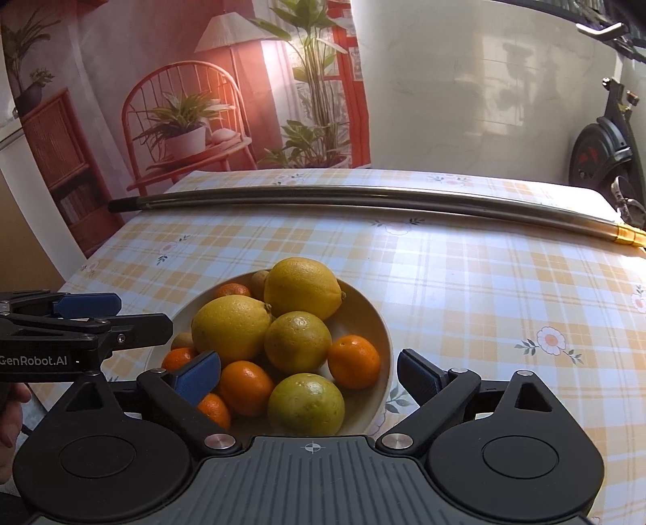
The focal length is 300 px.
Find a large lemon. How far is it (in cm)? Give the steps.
Pixel: (303, 285)
Edges: (265, 285), (341, 291)
Size in pixels = √((341 - 265)² + (291 - 285)²) = 76 px
Physical size ≈ 6.1 cm
Distance = focal length × physical size / size in pixels = 300 × 6.1 / 76 = 24.1 cm
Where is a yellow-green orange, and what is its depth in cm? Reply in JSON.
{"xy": [306, 403], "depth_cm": 16.3}
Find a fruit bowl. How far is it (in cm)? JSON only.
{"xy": [357, 318], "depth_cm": 24.1}
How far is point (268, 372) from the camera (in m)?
0.216
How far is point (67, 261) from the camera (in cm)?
92.0
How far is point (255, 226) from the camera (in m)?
0.408
